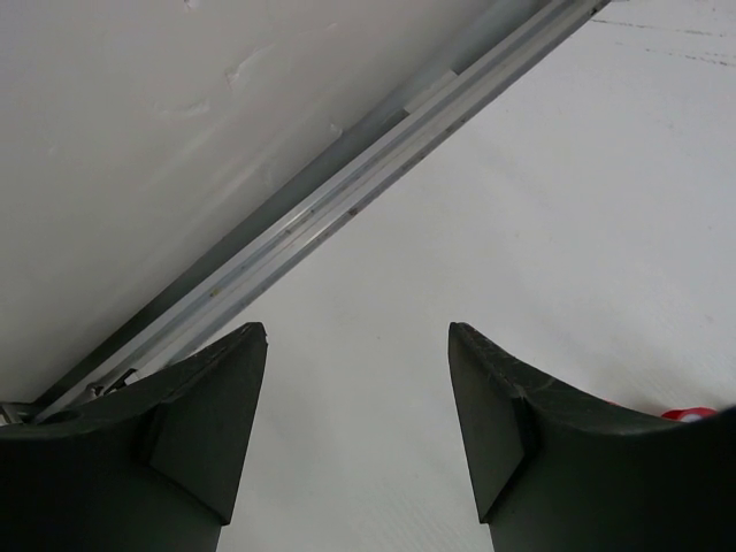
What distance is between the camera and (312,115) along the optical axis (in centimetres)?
39.8

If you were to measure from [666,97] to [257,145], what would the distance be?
0.36 meters

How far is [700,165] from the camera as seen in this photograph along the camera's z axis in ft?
1.24

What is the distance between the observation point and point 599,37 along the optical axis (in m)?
0.42

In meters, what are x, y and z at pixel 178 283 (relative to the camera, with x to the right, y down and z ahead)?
(-0.178, 0.001, 0.415)

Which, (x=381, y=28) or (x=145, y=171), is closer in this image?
(x=145, y=171)

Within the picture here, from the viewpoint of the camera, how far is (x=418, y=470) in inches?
12.19

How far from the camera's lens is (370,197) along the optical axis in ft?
1.25

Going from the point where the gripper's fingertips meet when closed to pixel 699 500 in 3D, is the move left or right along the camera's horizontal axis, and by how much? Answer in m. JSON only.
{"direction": "right", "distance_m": 0.036}

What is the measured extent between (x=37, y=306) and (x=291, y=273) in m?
0.18

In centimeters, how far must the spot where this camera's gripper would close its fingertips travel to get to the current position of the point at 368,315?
19.6

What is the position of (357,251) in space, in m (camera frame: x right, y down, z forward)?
(-0.011, -0.025, 0.362)

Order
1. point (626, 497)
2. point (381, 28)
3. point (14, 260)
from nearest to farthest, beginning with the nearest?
point (626, 497) → point (14, 260) → point (381, 28)

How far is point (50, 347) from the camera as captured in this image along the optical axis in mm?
359

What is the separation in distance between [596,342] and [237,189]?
12.50 inches

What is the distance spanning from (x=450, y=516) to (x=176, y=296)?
11.44 inches

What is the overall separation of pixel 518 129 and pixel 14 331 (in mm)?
428

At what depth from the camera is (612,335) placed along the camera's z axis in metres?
0.34

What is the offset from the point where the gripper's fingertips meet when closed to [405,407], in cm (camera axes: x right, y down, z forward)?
(3.0, 7.4, 17.4)

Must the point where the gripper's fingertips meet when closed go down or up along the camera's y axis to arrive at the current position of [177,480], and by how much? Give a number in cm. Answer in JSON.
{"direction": "down", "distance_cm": 2.1}

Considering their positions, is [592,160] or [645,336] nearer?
[645,336]

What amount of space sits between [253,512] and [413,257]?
21.7cm

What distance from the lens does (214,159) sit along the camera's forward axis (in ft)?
1.13

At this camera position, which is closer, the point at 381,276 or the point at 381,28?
the point at 381,276

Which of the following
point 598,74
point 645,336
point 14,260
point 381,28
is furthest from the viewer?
point 598,74

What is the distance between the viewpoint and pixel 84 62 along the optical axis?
0.22 metres

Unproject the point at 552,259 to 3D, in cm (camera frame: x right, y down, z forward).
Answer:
(14.4, -1.8, 35.5)
